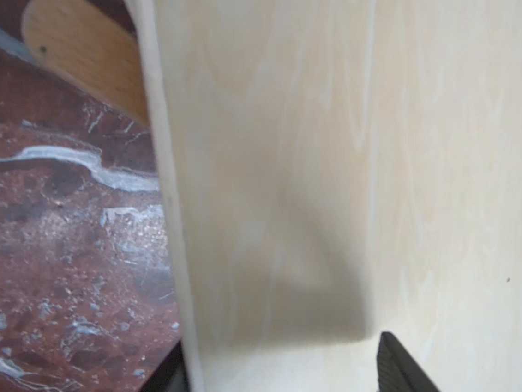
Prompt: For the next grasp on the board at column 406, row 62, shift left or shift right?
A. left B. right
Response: B. right

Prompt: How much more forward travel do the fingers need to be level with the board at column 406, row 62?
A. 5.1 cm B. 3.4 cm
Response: B. 3.4 cm

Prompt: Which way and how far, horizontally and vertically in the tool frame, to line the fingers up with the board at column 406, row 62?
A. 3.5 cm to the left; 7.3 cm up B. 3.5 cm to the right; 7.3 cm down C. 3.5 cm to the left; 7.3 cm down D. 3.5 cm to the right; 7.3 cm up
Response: D. 3.5 cm to the right; 7.3 cm up

